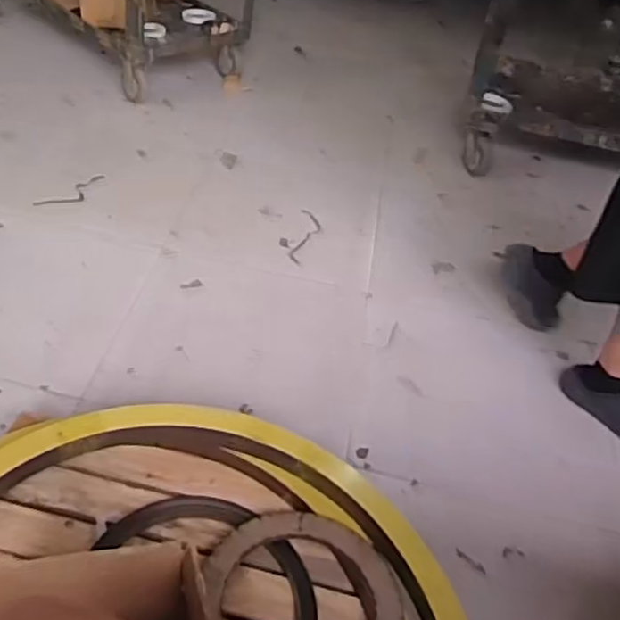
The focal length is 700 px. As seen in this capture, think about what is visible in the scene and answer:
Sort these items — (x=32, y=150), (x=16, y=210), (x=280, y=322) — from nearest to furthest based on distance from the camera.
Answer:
1. (x=280, y=322)
2. (x=16, y=210)
3. (x=32, y=150)

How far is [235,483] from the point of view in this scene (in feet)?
4.297

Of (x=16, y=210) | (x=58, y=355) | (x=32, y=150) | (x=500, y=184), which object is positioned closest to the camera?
(x=58, y=355)

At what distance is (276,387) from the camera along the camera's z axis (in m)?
1.668

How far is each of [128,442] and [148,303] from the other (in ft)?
1.956

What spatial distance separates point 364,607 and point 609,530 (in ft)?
1.996

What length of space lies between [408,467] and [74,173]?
143.1 centimetres

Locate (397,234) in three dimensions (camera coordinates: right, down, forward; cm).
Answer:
(26.8, -23.7, 219.9)

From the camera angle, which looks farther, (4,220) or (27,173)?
(27,173)

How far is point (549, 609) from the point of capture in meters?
1.383

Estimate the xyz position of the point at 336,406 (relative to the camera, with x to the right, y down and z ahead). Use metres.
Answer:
(0.059, 0.223, 1.656)

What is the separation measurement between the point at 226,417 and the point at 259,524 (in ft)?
0.694

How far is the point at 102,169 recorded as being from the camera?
89.74 inches

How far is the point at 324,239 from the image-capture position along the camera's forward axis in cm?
215.5

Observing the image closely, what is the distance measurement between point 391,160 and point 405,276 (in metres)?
0.710

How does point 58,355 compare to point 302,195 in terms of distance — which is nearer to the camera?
point 58,355

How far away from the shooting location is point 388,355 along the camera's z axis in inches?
71.26

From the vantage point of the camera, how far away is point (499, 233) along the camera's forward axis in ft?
7.400

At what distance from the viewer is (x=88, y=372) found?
1.615m

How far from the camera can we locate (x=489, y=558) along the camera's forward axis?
4.675 feet

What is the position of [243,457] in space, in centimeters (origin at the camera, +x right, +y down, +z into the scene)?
(-12.6, 27.6, 132.1)

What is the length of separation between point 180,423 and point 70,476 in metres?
0.226
